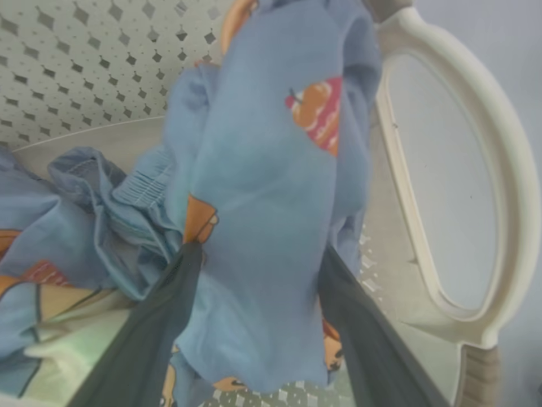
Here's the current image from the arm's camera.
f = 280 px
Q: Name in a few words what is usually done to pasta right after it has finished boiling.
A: Draining off the water
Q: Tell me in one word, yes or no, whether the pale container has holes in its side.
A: Yes
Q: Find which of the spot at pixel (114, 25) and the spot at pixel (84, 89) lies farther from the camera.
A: the spot at pixel (84, 89)
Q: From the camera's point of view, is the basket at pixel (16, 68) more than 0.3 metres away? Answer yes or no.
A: no
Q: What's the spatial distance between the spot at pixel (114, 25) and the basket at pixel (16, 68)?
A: about 0.055 metres
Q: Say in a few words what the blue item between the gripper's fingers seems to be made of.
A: Soft fabric
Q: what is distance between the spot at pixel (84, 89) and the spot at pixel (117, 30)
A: about 0.048 metres
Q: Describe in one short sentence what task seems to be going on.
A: The gripper seems to be picking up or placing clothing in a laundry basket.
